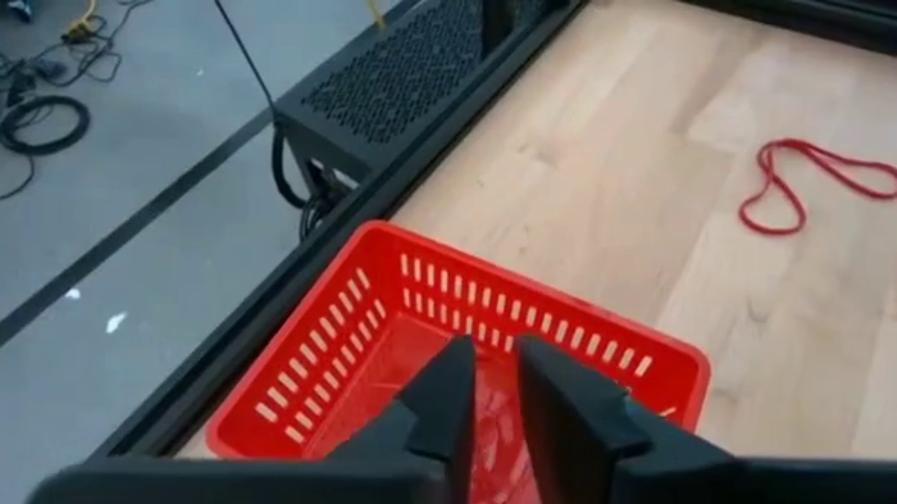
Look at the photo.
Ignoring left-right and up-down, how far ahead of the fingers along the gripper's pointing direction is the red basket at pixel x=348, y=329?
Around 4.3 inches.
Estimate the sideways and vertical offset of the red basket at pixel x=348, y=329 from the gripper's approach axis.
Left: 2.3 inches; down: 1.7 inches.
